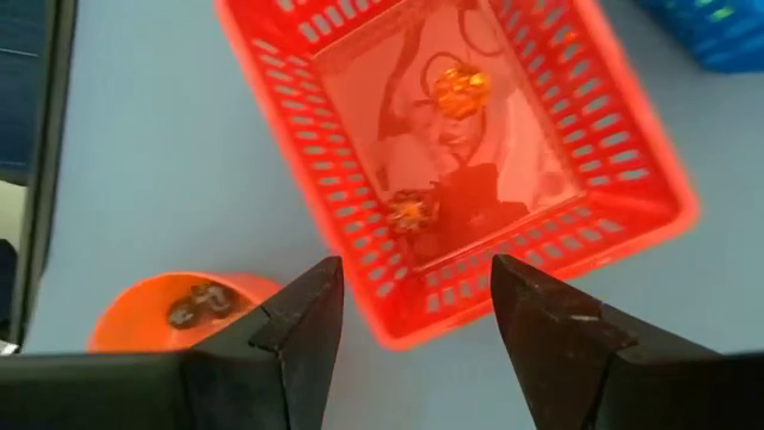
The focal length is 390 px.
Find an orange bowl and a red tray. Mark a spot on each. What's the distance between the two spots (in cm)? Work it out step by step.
Orange bowl: pixel (161, 313), depth: about 20.2 cm
Red tray: pixel (602, 143), depth: about 14.6 cm
Difference across the image: about 21.3 cm
Depth difference = 20.2 - 14.6 = 5.6 cm
Distance = sqrt(difference across the image^2 + depth difference^2) = sqrt(21.3^2 + 5.6^2) = 22.0 cm
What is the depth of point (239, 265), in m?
0.21
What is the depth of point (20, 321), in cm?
24.9
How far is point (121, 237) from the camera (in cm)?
23.1
